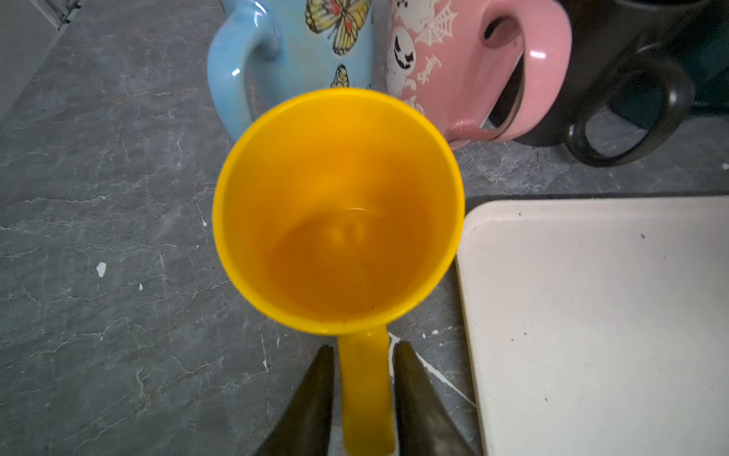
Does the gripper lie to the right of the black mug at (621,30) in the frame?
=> No.
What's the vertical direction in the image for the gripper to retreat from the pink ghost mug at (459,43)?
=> down
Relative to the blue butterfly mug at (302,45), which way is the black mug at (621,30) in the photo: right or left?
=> right
